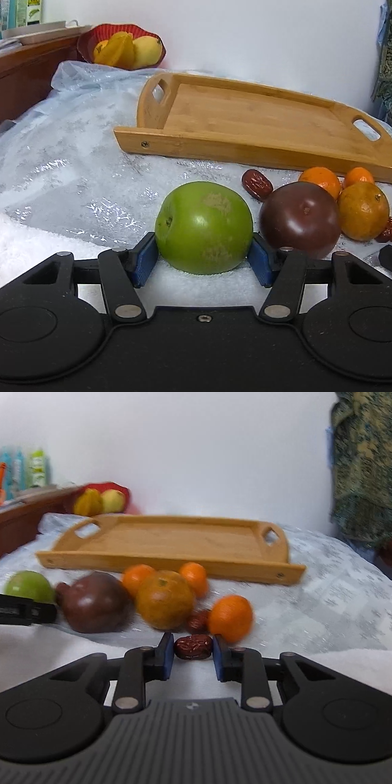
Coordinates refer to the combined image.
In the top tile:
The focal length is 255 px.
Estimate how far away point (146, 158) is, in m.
0.246
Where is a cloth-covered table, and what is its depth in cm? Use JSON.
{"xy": [76, 180], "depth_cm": 21.1}
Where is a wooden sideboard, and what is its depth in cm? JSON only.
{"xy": [2, 84], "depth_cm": 28.8}
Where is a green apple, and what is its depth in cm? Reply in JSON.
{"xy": [204, 227], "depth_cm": 13.1}
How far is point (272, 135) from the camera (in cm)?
30.8
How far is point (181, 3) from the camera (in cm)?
60.1
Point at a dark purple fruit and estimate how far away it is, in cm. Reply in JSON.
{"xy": [301, 219], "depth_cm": 16.0}
